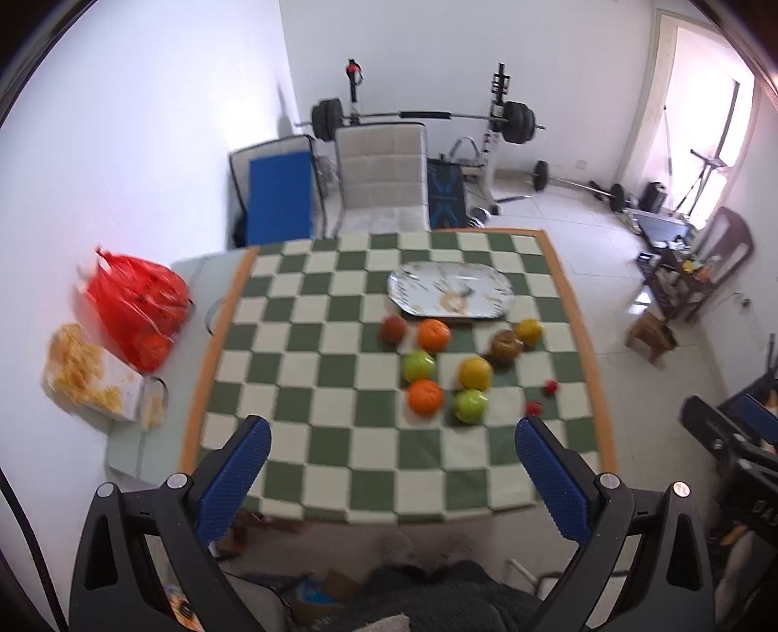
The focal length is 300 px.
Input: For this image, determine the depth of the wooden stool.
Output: 119.6 cm
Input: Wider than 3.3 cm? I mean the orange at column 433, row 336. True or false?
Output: true
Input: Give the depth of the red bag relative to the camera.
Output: 52.5 cm
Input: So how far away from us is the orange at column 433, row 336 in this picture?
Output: 55.5 cm
